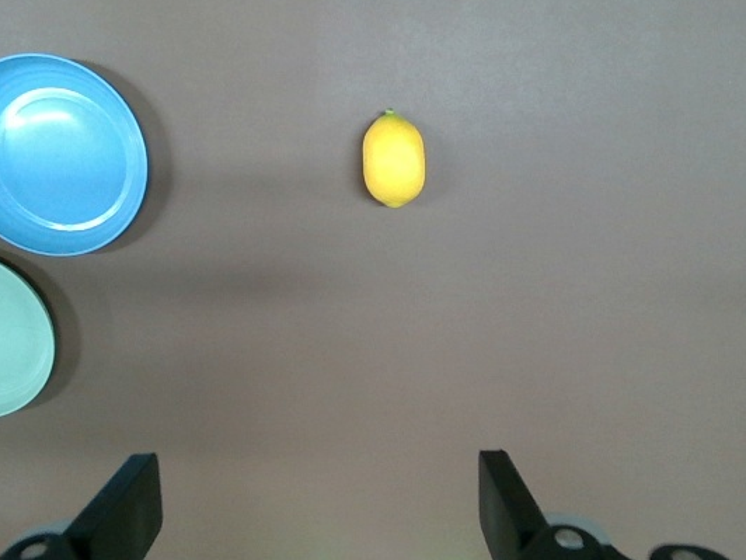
gripper approach offset of the lemon near <391, 143> (cm) = 34.5
side offset from the gripper to the lemon near <391, 143> (cm; count left as positive) = -4.6
